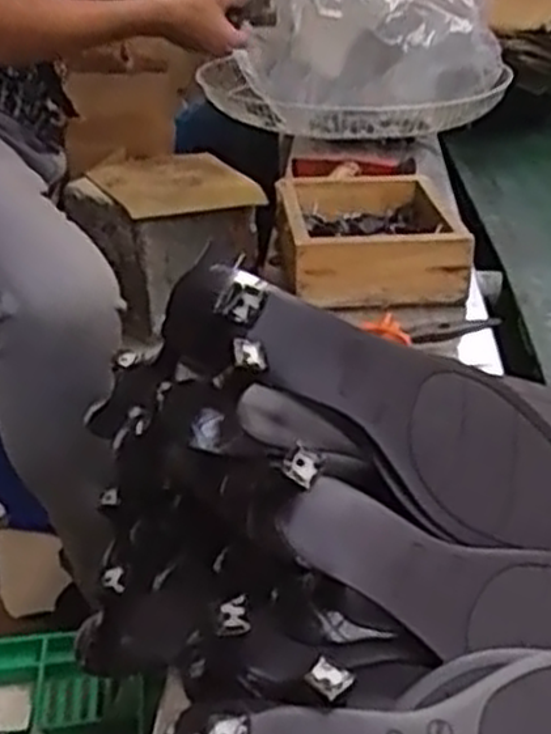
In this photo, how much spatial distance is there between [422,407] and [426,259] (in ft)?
1.198

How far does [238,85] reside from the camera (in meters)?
1.324

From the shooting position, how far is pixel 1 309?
0.828 meters

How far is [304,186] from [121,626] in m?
0.574

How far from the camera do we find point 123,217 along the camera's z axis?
97.9 centimetres

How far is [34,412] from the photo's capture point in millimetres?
899

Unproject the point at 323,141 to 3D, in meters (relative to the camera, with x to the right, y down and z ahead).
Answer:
(0.064, -0.297, 1.271)

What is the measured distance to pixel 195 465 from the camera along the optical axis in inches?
18.40

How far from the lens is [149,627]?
48.0 centimetres

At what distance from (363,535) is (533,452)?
0.102m

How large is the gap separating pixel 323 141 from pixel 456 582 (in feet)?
3.033

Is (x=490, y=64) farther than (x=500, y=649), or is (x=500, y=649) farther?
(x=490, y=64)

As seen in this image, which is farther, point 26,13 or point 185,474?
point 26,13

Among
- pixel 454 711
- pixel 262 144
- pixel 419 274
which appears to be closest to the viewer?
pixel 454 711

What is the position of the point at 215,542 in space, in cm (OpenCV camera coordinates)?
(-3.1, 8.9, 50.0)

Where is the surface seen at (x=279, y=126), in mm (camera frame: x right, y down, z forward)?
(5, -323, 1294)

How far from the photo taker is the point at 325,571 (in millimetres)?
423

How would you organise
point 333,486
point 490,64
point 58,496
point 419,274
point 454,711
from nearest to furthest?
point 454,711, point 333,486, point 419,274, point 58,496, point 490,64

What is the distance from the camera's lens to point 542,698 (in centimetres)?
40.8

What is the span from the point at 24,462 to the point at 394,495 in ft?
1.973

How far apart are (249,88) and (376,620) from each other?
1.000 metres

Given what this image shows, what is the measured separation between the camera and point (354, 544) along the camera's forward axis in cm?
42.7

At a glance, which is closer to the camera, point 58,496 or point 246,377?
point 246,377
